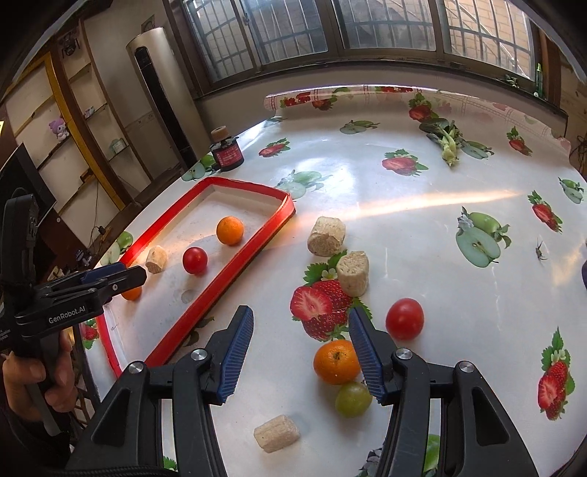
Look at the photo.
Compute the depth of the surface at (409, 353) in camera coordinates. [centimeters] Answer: It's about 7.4 centimeters away.
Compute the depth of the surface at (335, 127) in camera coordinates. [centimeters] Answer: It's about 46.2 centimeters away.
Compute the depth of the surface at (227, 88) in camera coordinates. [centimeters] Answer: It's about 142.4 centimeters away.
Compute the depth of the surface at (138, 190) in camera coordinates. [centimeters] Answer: It's about 167.8 centimeters away.
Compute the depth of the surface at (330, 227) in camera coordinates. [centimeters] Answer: It's about 21.6 centimeters away.
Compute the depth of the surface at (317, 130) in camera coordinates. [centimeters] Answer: It's about 47.1 centimeters away.
